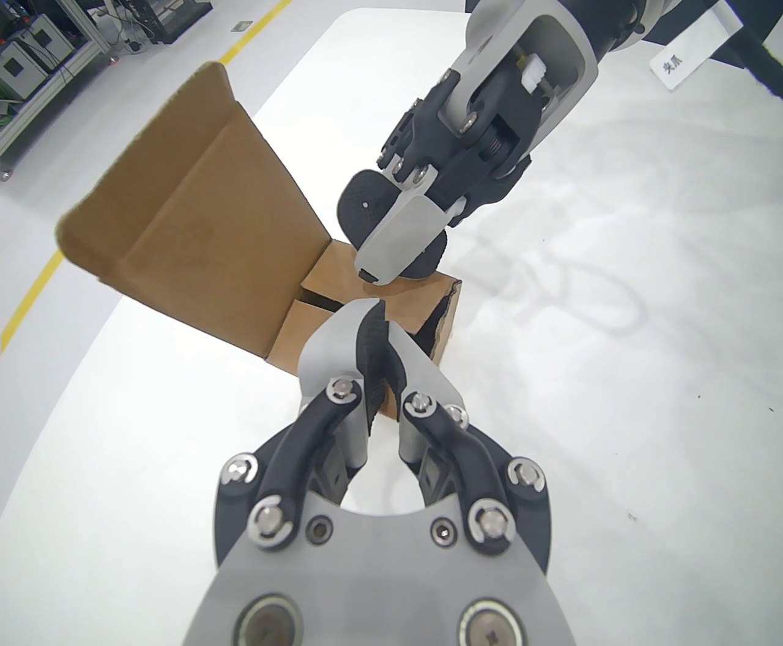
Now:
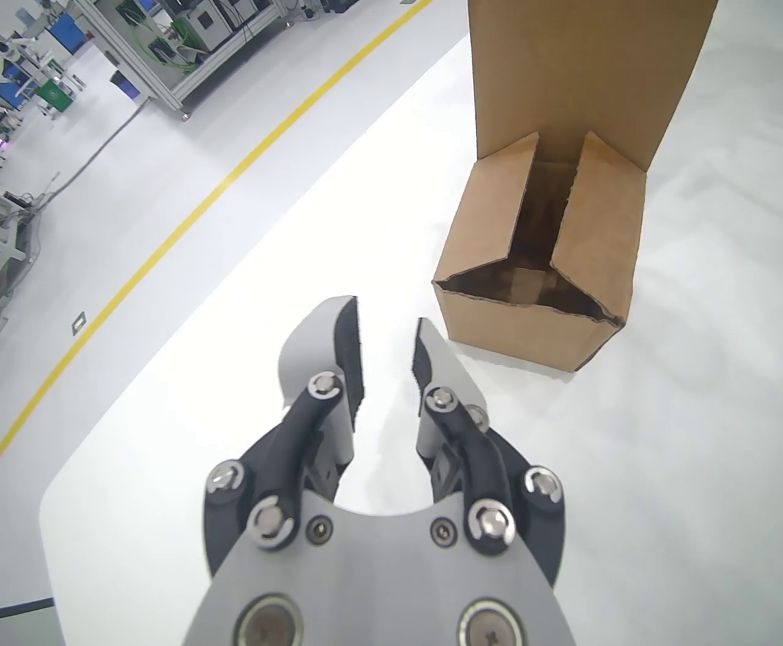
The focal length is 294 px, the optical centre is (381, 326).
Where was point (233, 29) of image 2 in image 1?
[49, 72]
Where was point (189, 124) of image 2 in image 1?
[12, 183]
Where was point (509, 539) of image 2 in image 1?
on the gripper
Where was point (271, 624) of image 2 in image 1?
on the gripper
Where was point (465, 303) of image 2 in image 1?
moved
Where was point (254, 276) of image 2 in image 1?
[86, 399]
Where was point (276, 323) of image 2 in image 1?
[122, 448]
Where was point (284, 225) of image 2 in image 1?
[109, 332]
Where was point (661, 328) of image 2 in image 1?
[463, 372]
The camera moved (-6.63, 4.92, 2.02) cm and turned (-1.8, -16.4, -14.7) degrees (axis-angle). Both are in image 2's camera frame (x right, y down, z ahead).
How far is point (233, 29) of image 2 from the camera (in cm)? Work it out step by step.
Same point in image 1: (49, 72)
Lens distortion: too large to triangulate
Depth ≈ 193.9 cm
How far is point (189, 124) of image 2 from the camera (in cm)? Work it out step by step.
Same point in image 1: (12, 183)
Lens distortion: too large to triangulate
Depth ≈ 204.0 cm
